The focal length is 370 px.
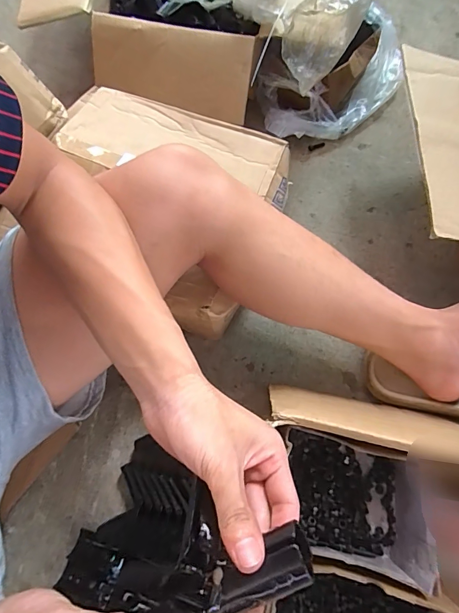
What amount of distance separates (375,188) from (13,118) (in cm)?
54.5

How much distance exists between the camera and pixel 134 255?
31.9 cm

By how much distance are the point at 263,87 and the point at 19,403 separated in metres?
0.59

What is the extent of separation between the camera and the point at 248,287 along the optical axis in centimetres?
42.4

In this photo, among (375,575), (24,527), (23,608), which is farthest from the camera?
(24,527)

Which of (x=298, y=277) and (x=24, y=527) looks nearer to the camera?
(x=298, y=277)

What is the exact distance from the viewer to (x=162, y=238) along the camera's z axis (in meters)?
0.37

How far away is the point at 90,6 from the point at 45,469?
0.71 metres

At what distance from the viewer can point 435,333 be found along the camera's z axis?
1.442ft

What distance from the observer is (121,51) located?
58.2 centimetres

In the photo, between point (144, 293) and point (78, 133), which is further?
point (78, 133)

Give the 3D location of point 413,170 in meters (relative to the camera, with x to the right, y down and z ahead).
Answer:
(0.326, -0.243, 0.608)

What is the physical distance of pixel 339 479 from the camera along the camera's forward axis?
19.30 inches

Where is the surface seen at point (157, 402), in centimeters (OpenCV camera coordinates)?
(-5.2, 6.7, 28.9)

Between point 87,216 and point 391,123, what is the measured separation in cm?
58.0

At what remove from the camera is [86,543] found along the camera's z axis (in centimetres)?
50.3

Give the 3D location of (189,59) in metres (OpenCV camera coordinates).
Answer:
(-0.063, -0.405, 0.563)

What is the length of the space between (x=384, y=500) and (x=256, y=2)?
733mm

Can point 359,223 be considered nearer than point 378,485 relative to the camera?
No

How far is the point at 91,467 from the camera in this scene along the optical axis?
0.54 m

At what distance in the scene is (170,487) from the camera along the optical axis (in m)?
0.50

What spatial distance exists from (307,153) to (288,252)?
329 millimetres

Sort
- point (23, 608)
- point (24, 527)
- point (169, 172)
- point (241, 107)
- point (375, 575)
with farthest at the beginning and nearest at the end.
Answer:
point (241, 107), point (24, 527), point (375, 575), point (169, 172), point (23, 608)
